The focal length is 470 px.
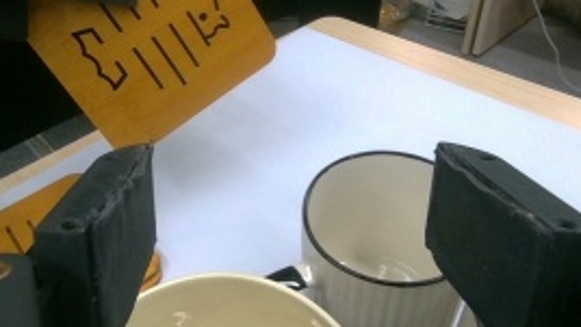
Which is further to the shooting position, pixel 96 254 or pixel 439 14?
pixel 439 14

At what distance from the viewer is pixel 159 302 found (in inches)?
6.99

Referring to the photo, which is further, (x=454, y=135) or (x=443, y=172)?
(x=454, y=135)

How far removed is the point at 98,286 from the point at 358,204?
0.223 meters

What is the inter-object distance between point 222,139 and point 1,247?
0.201 m

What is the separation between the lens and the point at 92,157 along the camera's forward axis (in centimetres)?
42.0

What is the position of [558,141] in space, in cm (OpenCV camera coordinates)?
(22.6, -1.9, 42.0)

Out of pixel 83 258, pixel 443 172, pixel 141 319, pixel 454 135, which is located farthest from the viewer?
pixel 454 135

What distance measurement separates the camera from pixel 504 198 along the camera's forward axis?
8.0cm

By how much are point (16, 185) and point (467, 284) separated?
0.436m

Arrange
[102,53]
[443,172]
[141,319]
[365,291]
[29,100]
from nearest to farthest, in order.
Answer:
[443,172] < [141,319] < [365,291] < [102,53] < [29,100]

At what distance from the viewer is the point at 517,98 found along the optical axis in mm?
509

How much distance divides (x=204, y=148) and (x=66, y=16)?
0.172 meters

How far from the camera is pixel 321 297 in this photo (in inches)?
9.30

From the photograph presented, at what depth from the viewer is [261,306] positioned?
0.179 m

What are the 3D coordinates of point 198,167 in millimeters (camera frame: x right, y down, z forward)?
(-81, 4, 406)

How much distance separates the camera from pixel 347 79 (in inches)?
19.92

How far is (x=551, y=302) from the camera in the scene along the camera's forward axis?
2.87 inches

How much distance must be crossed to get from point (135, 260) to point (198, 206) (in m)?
0.293

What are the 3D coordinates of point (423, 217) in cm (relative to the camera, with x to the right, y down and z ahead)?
(7.4, 3.0, 27.4)

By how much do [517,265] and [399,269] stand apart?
237 millimetres

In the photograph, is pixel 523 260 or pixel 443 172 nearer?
pixel 523 260

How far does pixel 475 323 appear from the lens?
0.190 meters
